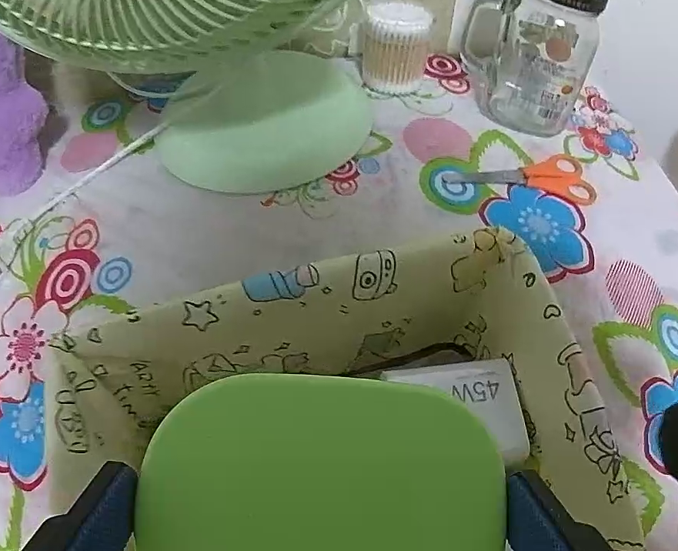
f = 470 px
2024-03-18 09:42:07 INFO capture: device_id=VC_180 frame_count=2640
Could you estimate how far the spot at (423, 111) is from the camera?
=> 0.383 meters
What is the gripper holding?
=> A green case with rounded corners
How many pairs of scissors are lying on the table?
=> There is one pair of scissors on the table.
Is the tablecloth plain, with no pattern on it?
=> No, the tablecloth has a colourful floral pattern.
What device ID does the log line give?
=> The device ID is VC_180.
